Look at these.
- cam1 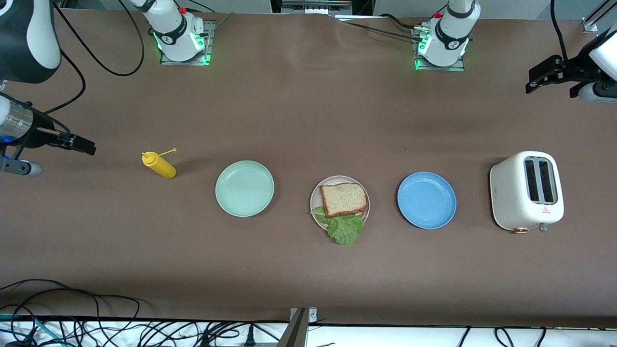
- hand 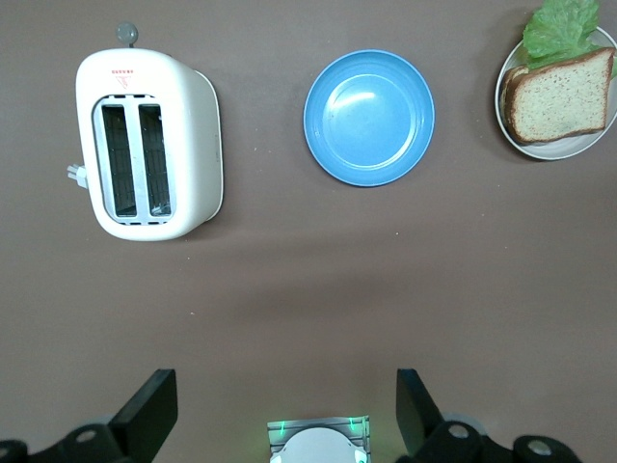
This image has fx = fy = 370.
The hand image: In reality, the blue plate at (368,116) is 201 mm wide.
